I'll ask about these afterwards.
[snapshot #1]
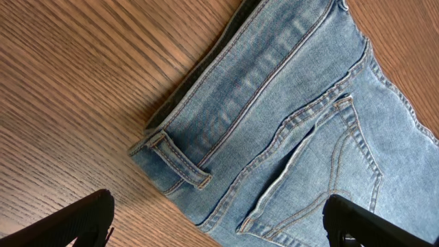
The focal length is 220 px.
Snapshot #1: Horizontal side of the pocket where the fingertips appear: left
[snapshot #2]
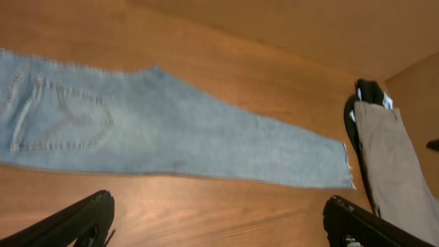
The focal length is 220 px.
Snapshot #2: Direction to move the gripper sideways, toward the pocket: left.
